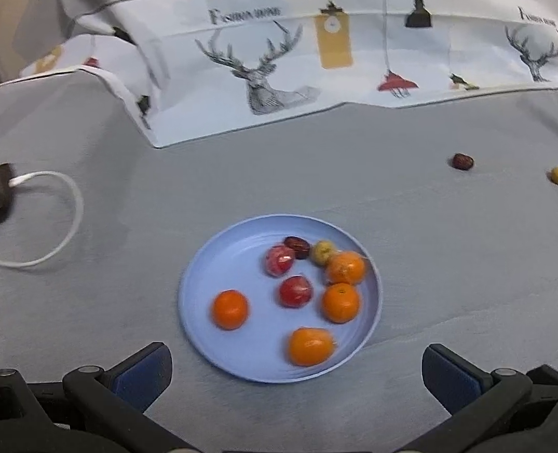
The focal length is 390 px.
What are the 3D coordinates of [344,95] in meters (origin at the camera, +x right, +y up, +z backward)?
(0.112, 0.231, -0.644)

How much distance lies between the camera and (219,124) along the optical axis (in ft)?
2.025

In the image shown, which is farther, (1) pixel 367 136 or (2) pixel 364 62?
(2) pixel 364 62

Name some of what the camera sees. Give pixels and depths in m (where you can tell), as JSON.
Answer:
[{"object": "loose small yellow fruit", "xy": [556, 176], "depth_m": 0.476}, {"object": "loose dark date", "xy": [463, 162], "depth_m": 0.502}, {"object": "white cable", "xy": [79, 210]}, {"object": "light blue plate", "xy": [207, 291], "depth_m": 0.389}]

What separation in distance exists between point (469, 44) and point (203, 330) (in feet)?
2.358

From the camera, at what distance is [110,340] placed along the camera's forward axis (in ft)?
1.008

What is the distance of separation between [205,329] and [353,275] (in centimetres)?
15.4

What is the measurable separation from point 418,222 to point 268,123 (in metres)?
0.295

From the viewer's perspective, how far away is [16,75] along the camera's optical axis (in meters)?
0.810

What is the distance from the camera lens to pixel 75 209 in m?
0.331

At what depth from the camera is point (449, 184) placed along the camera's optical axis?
48.8 cm

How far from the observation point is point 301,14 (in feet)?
2.046

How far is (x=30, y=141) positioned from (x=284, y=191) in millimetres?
321

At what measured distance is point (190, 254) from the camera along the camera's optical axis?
429 mm

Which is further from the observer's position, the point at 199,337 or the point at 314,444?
the point at 199,337

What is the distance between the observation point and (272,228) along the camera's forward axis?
43.7cm

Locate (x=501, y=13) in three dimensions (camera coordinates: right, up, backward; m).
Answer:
(0.439, 0.442, -0.598)

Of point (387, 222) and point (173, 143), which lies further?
point (173, 143)
